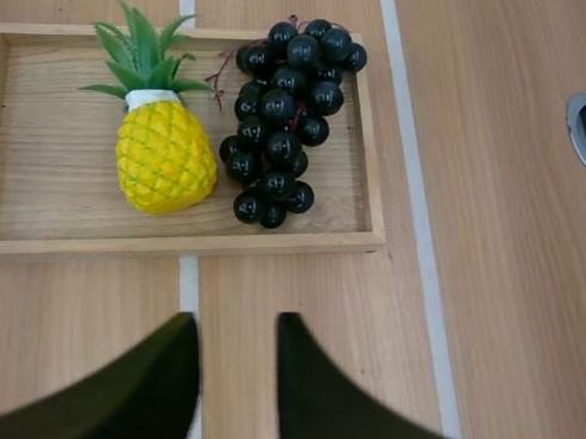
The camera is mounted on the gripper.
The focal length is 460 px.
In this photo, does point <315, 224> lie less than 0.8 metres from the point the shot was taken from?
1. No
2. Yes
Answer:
2. Yes
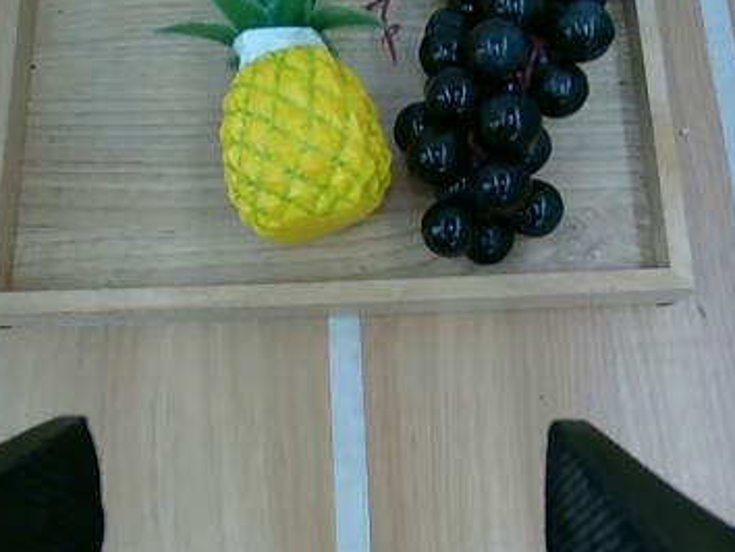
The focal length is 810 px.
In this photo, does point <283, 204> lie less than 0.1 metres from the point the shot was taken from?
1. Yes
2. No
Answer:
2. No
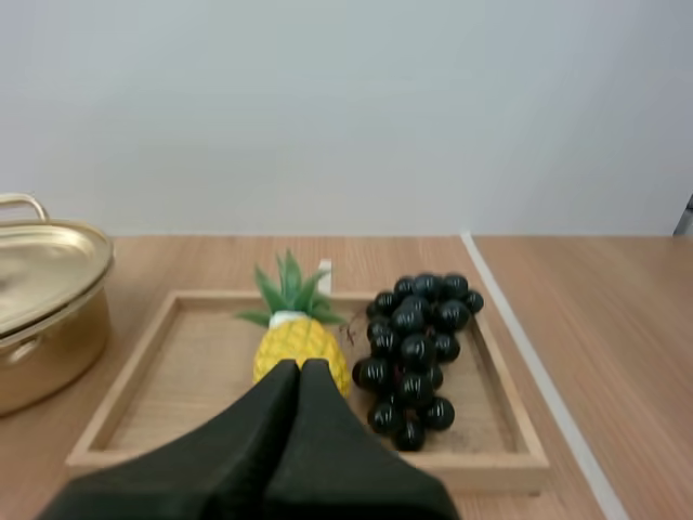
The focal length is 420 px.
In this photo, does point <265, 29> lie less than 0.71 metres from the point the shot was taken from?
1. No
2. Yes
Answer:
2. Yes
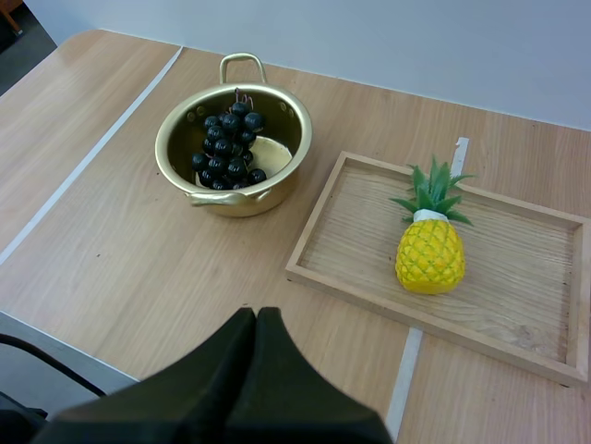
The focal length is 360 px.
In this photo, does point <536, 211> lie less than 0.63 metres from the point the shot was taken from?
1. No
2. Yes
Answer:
2. Yes
